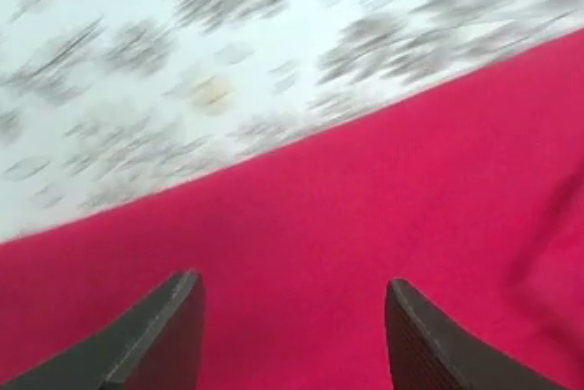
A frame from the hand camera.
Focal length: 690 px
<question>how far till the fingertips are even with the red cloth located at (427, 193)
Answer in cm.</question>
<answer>about 6.9 centimeters</answer>
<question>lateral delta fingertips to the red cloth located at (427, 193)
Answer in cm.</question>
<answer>right 4.5 centimeters</answer>
